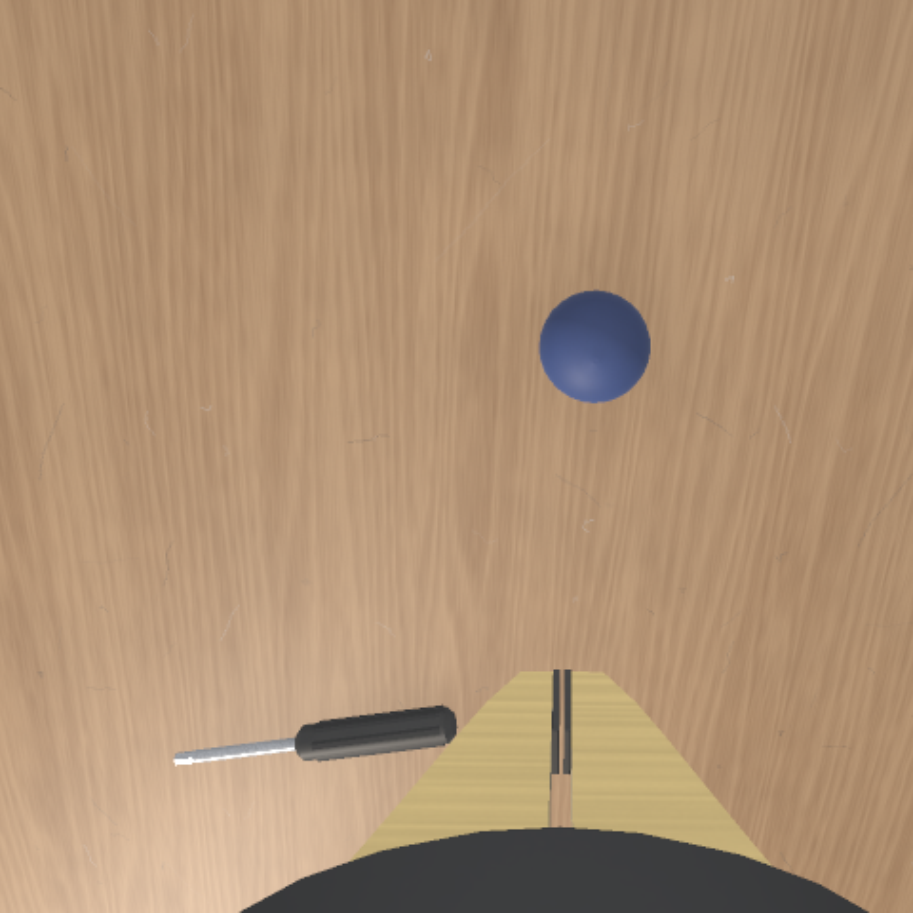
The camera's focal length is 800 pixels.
pointing line of jaws within 0.026 m of the point at [594, 482]
Answer:
No.
pointing line of jaws within 0.03 m of the ball located at [594, 347]
Answer:
Yes.
If I want the fingers aimed exactly at the screwdriver located at [349, 737], how do I shift them without going forward? Answer in metres.
Answer:
0.104 m left, 0.185 m down.
how much further forward from the fingertips to the screwdriver located at [349, 737]
Answer in metres.
Answer:
0.199 m.
distance left right from fingers to the point at [874, 746]? Answer in metres.
Answer:
0.155 m right.
